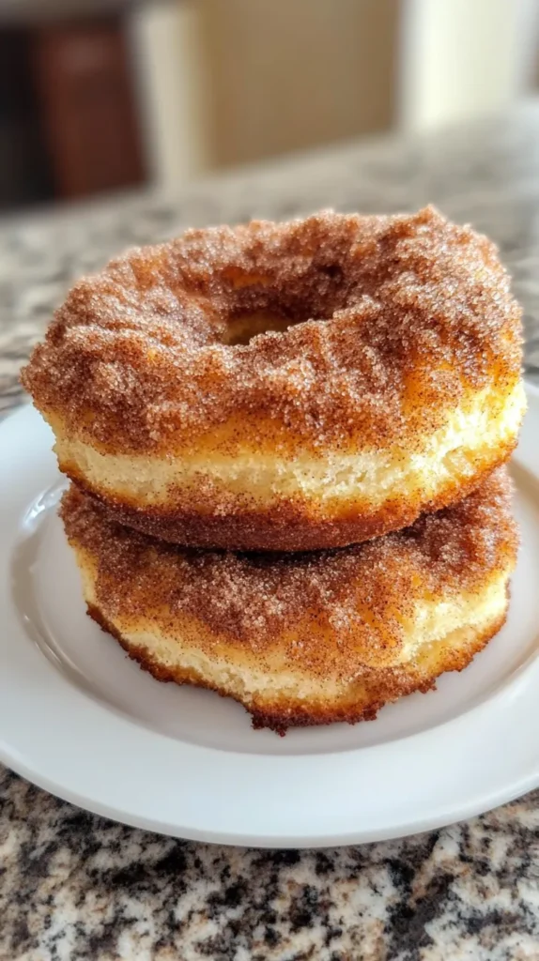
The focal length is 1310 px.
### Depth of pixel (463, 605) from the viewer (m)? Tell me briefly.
From the lens, pixel (463, 605) is about 0.238 meters away.

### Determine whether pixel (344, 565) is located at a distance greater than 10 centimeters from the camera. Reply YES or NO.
YES.

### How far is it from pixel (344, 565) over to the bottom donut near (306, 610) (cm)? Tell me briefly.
A string stretched from pixel (344, 565) to the bottom donut near (306, 610) would measure 1.2 centimeters.

